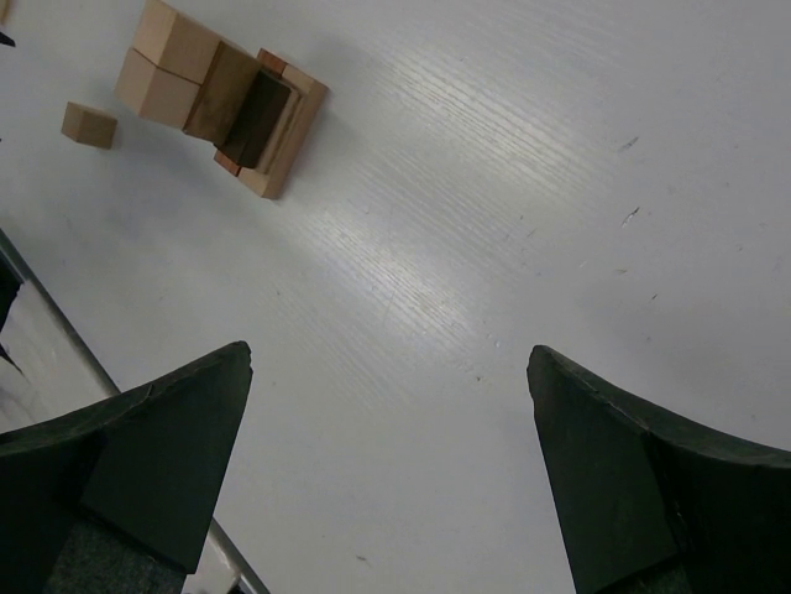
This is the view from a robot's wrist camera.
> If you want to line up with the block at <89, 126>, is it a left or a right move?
left
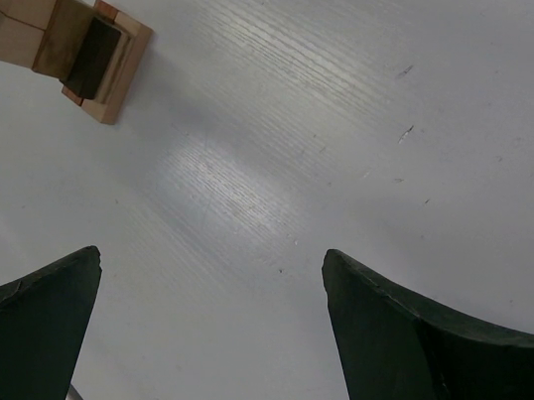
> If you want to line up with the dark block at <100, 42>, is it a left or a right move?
left
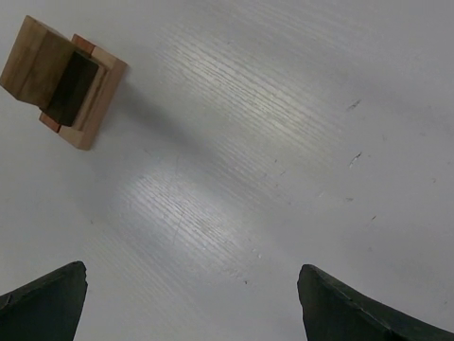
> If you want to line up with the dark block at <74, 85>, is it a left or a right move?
left
